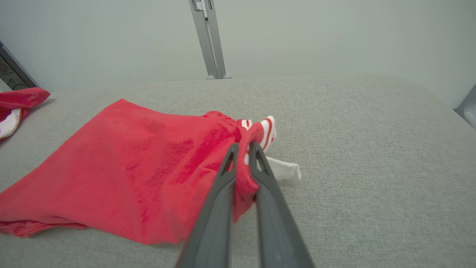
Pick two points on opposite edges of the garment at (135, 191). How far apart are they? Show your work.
Real size ≈ 16.7 cm
Endpoints: (133, 239), (141, 106)
Apparent size = √((141 - 133)² + (239 - 106)²) = 133 px
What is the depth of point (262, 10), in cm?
56.6
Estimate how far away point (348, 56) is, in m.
0.616
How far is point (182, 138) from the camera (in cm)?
18.9
